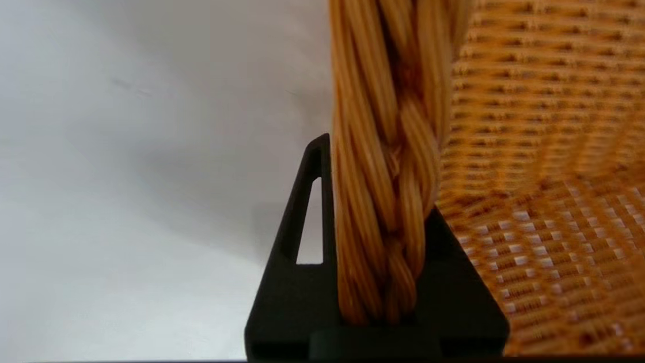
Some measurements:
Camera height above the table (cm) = 12.7
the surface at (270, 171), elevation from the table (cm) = 0.0
